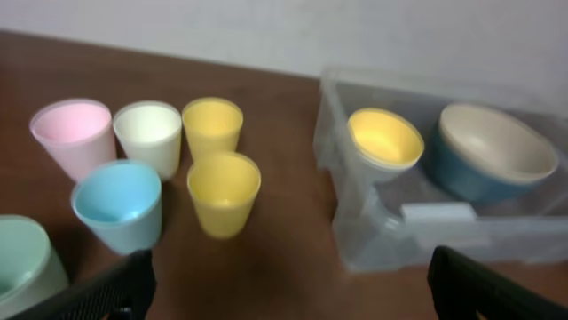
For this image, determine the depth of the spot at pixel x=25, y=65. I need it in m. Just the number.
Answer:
0.507
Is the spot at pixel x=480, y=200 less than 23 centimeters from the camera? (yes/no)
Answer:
no
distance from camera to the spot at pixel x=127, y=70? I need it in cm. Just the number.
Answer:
54.9
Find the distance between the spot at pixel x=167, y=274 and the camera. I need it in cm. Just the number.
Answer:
31.1
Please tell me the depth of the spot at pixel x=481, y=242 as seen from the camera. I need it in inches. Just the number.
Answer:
12.5
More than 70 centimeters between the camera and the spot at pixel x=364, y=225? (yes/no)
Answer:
no
